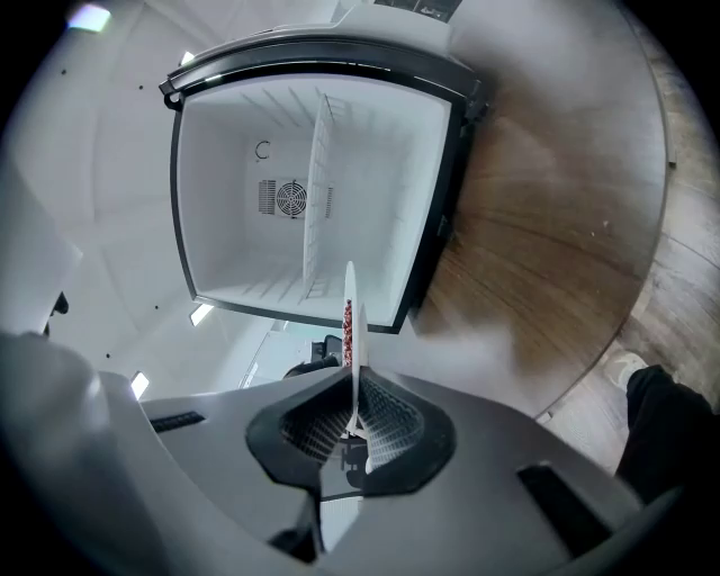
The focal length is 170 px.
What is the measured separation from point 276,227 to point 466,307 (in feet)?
1.575

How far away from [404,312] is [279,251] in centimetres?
38.7

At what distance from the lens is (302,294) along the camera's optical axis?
0.341 meters

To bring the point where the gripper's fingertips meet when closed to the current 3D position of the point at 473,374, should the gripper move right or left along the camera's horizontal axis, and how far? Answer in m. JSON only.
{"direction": "right", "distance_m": 0.142}

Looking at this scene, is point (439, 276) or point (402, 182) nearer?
point (439, 276)

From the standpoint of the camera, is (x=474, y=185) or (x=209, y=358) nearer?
(x=474, y=185)

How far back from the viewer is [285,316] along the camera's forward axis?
314 mm

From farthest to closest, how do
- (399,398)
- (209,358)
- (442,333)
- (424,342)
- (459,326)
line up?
(209,358) → (424,342) → (442,333) → (459,326) → (399,398)

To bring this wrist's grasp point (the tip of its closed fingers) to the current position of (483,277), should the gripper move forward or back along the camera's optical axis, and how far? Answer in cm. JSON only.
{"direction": "forward", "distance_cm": 6.8}

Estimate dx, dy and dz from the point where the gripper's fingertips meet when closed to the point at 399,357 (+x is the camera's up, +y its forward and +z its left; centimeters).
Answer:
(-13.7, 33.3, -11.8)

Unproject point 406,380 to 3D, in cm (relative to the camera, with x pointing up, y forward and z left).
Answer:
(-5.2, 8.7, -2.7)

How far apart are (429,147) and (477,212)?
131 millimetres

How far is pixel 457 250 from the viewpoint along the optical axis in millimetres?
230

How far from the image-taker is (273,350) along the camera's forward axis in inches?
124.46

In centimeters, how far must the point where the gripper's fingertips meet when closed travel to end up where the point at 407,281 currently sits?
19.8

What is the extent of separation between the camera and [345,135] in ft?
1.013

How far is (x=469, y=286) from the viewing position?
199 mm

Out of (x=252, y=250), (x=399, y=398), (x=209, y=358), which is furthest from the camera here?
(x=209, y=358)

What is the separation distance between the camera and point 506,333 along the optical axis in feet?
0.431

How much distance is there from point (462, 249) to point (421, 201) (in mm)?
100

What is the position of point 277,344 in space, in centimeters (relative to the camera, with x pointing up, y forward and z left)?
(-119.9, 328.1, 172.5)

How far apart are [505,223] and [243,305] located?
0.433 m

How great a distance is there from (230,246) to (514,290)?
20.72 inches

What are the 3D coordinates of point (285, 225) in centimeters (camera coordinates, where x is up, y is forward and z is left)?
(17.1, 43.0, 20.4)

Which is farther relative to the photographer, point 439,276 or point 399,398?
point 439,276

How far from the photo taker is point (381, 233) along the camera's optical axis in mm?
423

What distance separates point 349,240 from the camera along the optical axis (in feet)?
1.434
